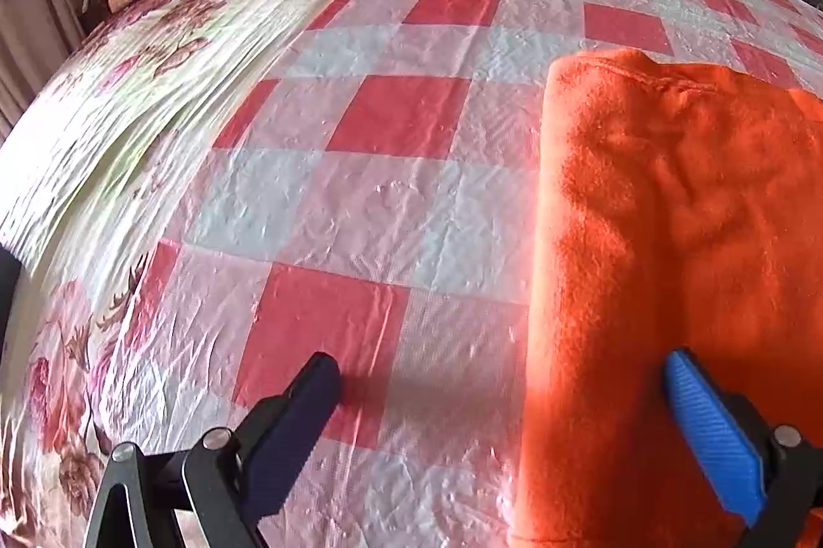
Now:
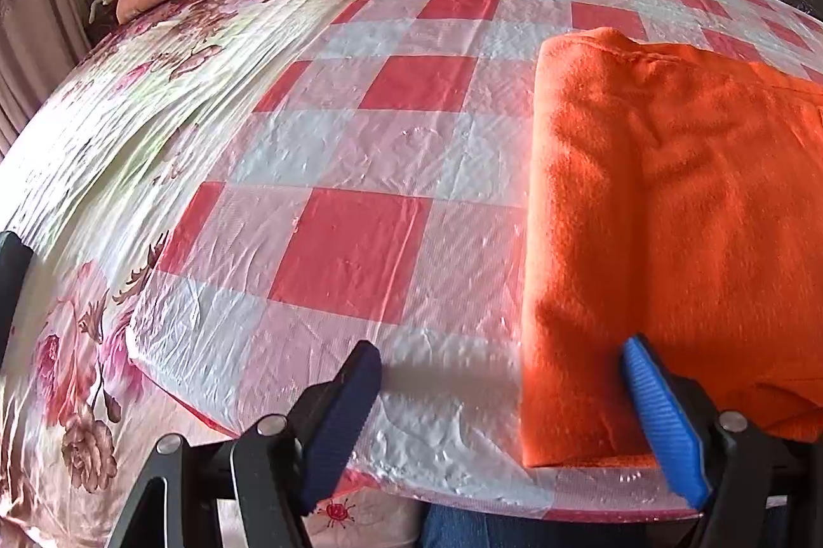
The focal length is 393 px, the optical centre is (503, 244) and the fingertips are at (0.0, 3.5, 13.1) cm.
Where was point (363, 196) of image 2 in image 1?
[329, 279]
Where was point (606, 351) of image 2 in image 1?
[611, 490]
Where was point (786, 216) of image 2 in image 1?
out of view
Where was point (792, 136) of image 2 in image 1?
out of view
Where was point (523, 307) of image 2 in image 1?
[520, 436]
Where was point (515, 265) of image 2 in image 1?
[509, 383]
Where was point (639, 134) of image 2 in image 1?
[667, 187]
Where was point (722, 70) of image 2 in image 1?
[763, 102]
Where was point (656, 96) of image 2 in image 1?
[686, 134]
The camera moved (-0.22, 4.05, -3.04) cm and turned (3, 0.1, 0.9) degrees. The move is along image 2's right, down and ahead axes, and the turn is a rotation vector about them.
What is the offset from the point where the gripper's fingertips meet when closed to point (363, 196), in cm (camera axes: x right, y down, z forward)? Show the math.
Match in image 1: (329, 279)
Lens distortion: small
Without the rotation = (329, 279) rotated by (-3, -0.1, -0.9) degrees = (328, 303)
Disparity in y = 303 − 196 = 107 px
Pixels from centre = 303 − 244 = 59 px
Depth = (focal length × move down − pixels from centre × move ahead) / disparity = (393 × 4.05 − 59 × (-3.04)) / 107 = (1591.65 − (-179.36)) / 107 = 1771.01 / 107 = 16.6 cm
Right of the camera ≈ -6.2 cm
Down from the camera ≈ -2.1 cm
Offset = (right, down, depth) − fingertips = (-6.2, -2.1, 16.6) − (0.0, 3.5, 13.1) = (-6.2, -5.6, 3.5) cm
Would closing now pinch that exact spot? no
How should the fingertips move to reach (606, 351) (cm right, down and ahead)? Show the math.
Match in image 1: (611, 490)
Lens distortion: too large to triangulate
Estimated depth ≈ 11.3 cm
Right of the camera ≈ 3.1 cm
Down from the camera ≈ 3.2 cm
Offset = (right, down, depth) − fingertips = (3.1, 3.2, 11.3) − (0.0, 3.5, 13.1) = (3.1, -0.3, -1.8) cm
Would closing now pinch that exact spot? maybe
